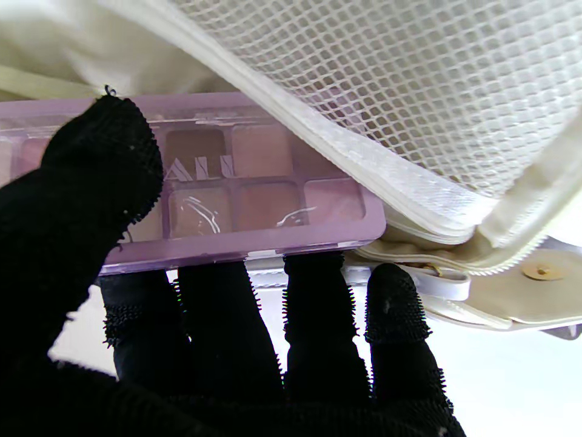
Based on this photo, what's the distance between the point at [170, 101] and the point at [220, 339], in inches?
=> 3 inches
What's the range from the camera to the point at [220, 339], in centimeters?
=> 10 centimeters
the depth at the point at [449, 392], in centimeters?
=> 41 centimeters
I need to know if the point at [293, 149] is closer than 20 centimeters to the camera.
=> yes
